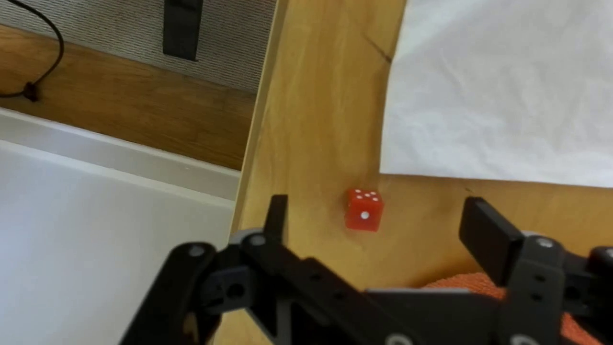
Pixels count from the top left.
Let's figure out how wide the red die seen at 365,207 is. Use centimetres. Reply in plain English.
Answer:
The red die seen at 365,207: about 1.6 cm.
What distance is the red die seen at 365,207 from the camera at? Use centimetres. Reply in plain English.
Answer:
The depth is 16.1 cm.
